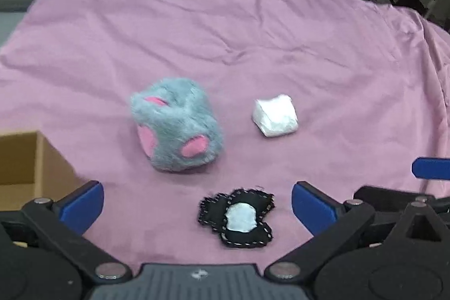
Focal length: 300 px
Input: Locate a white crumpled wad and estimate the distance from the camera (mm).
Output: (x=275, y=114), 307 mm
